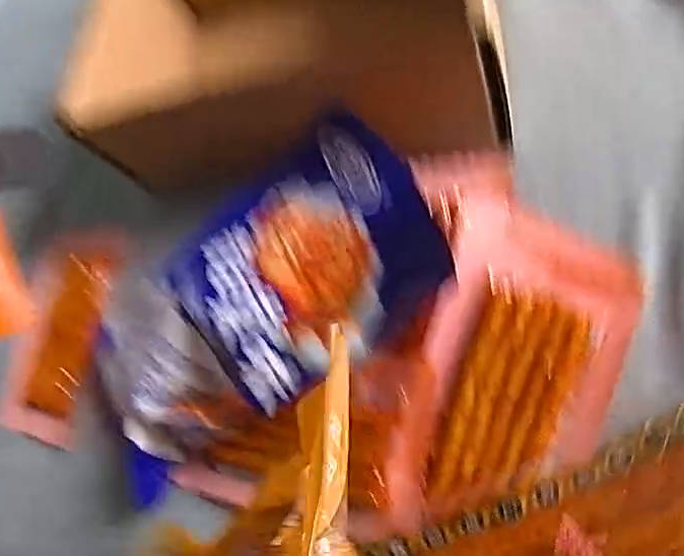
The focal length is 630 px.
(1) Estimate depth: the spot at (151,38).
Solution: 31.6 cm from the camera.
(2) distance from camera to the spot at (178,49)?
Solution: Around 33.5 cm.
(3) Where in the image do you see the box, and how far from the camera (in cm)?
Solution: (298,27), 33.7 cm
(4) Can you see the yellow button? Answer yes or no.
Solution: No
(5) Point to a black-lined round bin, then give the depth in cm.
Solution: This photo doesn't show any black-lined round bin.
